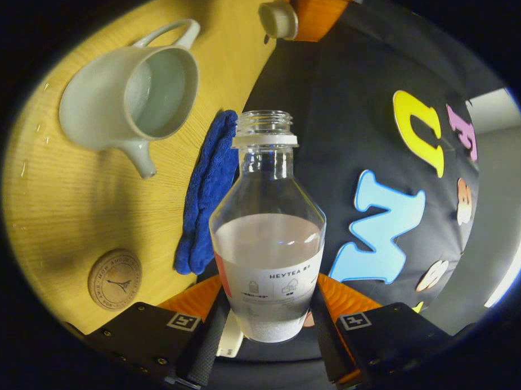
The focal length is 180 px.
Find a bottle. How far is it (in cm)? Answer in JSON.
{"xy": [266, 218], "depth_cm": 7.8}
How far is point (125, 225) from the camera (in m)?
0.144
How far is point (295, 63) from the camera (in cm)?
42.1
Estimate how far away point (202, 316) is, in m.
0.071
